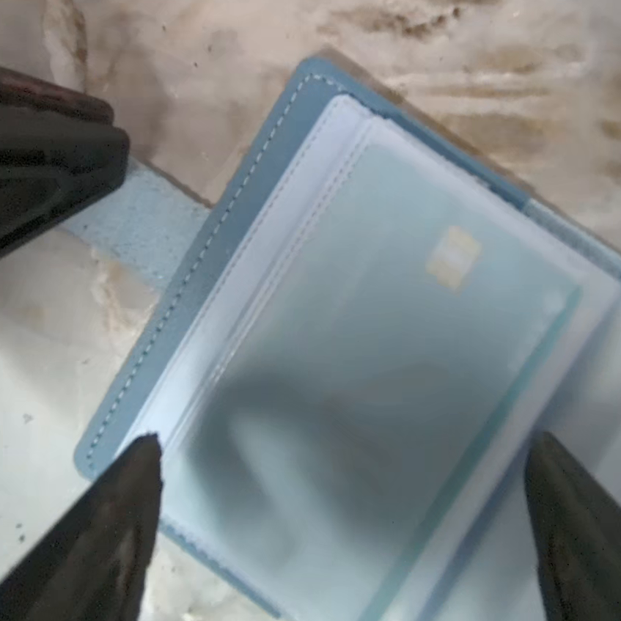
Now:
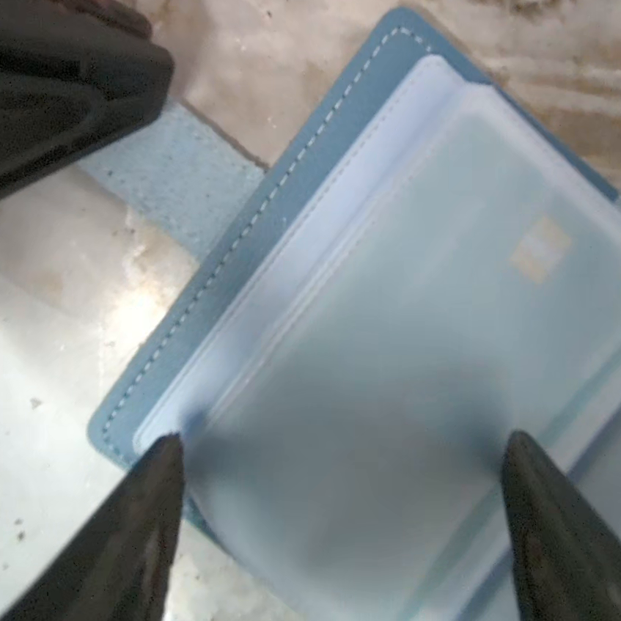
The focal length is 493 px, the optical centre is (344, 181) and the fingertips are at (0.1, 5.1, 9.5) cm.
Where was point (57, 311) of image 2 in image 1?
[40, 336]
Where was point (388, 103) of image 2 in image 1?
[306, 141]
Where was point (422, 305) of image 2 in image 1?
[352, 316]
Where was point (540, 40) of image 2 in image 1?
[432, 56]
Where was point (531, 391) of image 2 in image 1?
[465, 387]
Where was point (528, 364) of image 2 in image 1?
[457, 363]
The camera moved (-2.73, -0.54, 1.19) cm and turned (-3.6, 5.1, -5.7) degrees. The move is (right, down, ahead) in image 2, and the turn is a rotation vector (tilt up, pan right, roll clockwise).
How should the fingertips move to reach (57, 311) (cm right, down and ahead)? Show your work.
Match in image 1: (40, 336)
Lens distortion: small
Without the rotation = (40, 336) rotated by (3.6, -5.1, 5.7) degrees = (-32, 277)
Shift in x = -32 - 57 = -89 px
Pixels from centre = -32 - 344 = -376 px
Depth = (focal length * move right - pixels from centre * move ahead) / shift = (493 * (-2.73) - (-376) * 1.19) / (-89) = (-1345.89 - (-447.44)) / (-89) = -898.45 / (-89) = 10.1 cm
Right of the camera ~ -5.9 cm
Down from the camera ~ 2.5 cm
Offset = (right, down, depth) - fingertips = (-5.9, 2.5, 10.1) - (0.1, 5.1, 9.5) = (-6.0, -2.6, 0.6) cm
Between the fingers? no
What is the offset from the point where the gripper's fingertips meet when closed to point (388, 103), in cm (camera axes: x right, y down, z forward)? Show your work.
Match in image 1: (306, 141)
Lens distortion: small
Without the rotation = (306, 141) rotated by (3.6, -5.1, 5.7) degrees = (267, 103)
Shift in x = 267 - 388 = -121 px
Pixels from centre = 267 - 344 = -77 px
Depth = (focal length * move right - pixels from centre * move ahead) / shift = (493 * (-2.73) - (-77) * 1.19) / (-121) = (-1345.89 - (-91.63)) / (-121) = -1254.26 / (-121) = 10.4 cm
Right of the camera = (x - centre x) * depth / focal length = (388 - 344) * 10.4 / 493 = 0.9 cm
Down from the camera = (y - centre y) * depth / focal length = (103 - 181) * 10.4 / 493 = -1.6 cm
Offset = (right, down, depth) - fingertips = (0.9, -1.6, 10.4) - (0.1, 5.1, 9.5) = (0.8, -6.7, 0.9) cm
Between the fingers? no
